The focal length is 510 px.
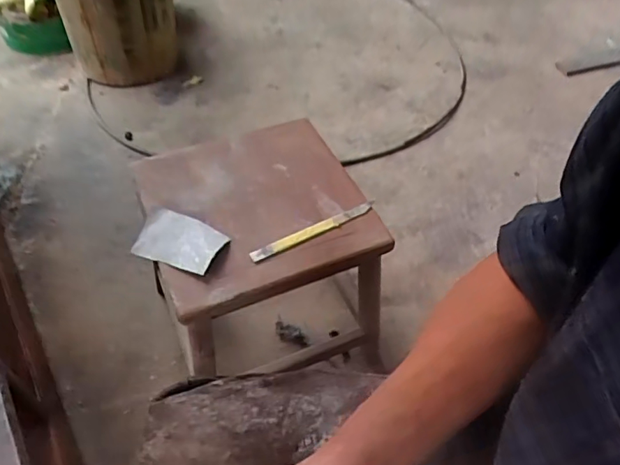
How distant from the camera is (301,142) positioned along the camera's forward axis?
760mm

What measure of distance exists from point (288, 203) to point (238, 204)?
66 mm

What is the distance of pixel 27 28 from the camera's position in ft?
5.77

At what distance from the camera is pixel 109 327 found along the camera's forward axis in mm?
927

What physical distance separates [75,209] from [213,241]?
2.172 ft

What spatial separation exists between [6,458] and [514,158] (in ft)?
3.68

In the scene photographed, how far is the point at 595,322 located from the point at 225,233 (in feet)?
1.53

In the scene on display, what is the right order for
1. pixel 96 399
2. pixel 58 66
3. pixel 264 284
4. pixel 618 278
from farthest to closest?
pixel 58 66 > pixel 96 399 > pixel 264 284 > pixel 618 278

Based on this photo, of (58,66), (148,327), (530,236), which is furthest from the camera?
(58,66)

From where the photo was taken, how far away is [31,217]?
1.16 m

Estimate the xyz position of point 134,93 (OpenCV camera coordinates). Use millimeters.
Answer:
(-513, -405, 1500)

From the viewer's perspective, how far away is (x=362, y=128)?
4.197ft

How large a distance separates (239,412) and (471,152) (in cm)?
93.3

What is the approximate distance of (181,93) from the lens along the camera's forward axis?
58.46 inches

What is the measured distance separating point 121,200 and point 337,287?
21.07 inches

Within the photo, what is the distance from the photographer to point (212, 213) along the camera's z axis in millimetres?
679

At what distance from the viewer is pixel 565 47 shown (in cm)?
154.8

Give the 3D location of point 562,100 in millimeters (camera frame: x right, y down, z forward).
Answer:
(658, -345, 1340)

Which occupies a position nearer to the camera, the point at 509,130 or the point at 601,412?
the point at 601,412

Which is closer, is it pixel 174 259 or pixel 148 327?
pixel 174 259

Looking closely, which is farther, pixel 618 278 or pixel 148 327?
pixel 148 327

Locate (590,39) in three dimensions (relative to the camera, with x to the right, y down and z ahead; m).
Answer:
(0.858, -0.591, 1.573)

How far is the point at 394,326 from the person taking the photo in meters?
0.93
